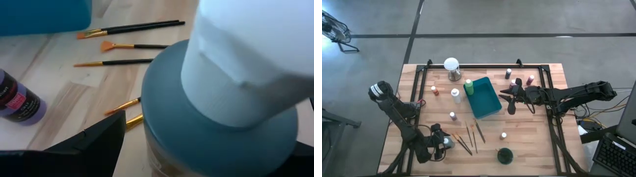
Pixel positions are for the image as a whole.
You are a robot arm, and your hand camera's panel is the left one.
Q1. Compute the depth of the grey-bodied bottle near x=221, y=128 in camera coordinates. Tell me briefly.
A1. I'd say 5.6 centimetres.

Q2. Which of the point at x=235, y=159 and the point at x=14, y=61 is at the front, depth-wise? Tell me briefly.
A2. The nearer one is the point at x=235, y=159.

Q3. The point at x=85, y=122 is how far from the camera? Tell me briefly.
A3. The camera is 17.7 centimetres from the point at x=85, y=122.

